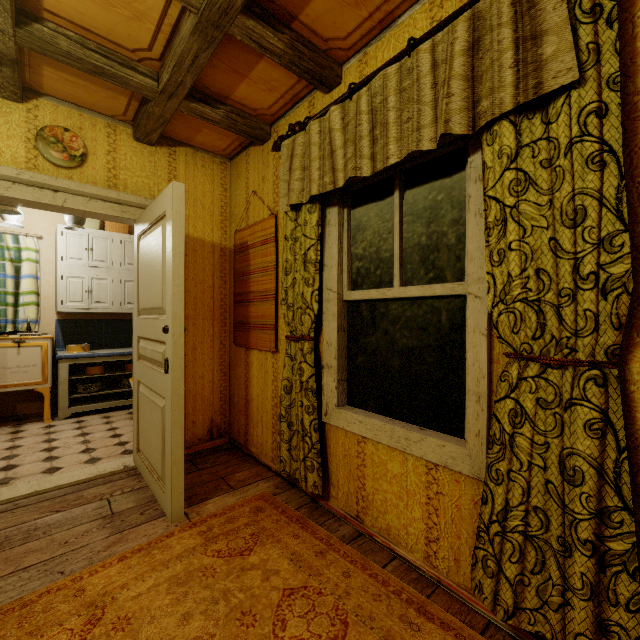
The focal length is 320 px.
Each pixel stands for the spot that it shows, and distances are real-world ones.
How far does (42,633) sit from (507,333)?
2.20m

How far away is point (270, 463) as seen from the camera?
8.90ft

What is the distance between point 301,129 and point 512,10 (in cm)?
130

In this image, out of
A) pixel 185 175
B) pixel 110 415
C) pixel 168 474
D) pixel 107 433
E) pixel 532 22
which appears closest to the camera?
pixel 532 22

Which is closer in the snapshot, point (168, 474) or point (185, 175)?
point (168, 474)

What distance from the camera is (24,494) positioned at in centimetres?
227

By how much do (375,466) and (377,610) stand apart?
0.62 metres

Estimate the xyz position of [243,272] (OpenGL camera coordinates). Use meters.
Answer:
(-0.72, 0.45, -3.02)

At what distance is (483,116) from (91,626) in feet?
8.53

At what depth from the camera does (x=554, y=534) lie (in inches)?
44.4

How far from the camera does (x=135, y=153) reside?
2.74 m

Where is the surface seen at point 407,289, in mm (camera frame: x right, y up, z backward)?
(480, 167, -1755)

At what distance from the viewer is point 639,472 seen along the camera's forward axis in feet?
3.39

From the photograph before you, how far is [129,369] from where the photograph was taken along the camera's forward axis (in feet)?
15.1

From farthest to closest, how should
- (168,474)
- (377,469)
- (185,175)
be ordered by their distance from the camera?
(185,175)
(168,474)
(377,469)

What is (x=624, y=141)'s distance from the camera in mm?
1060

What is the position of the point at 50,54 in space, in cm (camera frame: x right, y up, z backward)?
(-156, 154, -186)

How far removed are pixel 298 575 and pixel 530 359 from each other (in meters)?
1.49

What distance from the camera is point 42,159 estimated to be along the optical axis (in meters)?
2.35

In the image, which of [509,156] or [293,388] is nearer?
[509,156]

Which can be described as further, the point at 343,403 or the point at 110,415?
the point at 110,415

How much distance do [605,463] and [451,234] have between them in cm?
109

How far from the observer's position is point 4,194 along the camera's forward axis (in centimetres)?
220
